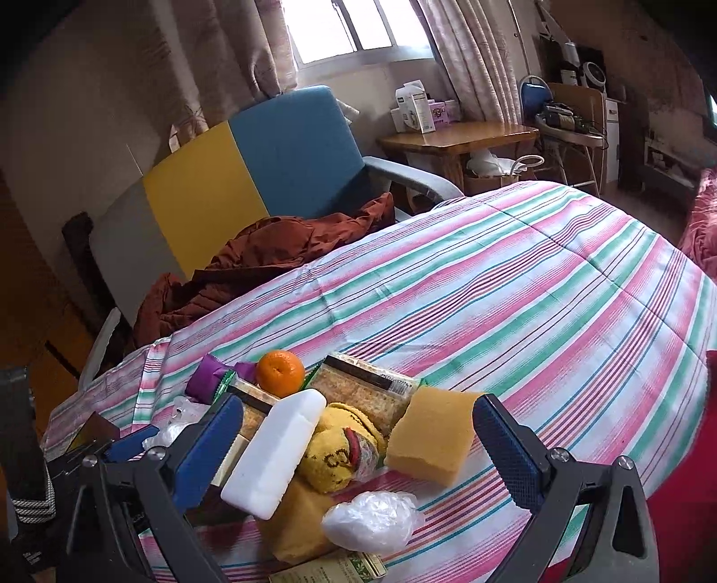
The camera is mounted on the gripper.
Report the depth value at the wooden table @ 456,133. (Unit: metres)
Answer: I'd estimate 0.839 metres.
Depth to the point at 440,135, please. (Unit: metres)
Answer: Around 0.871 metres.
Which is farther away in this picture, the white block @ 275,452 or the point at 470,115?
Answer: My answer is the point at 470,115.
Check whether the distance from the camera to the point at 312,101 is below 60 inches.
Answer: Yep
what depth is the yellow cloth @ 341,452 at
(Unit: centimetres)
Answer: It's roughly 15.5 centimetres from the lens.
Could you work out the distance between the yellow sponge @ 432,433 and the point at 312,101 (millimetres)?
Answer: Roughly 1018 millimetres.
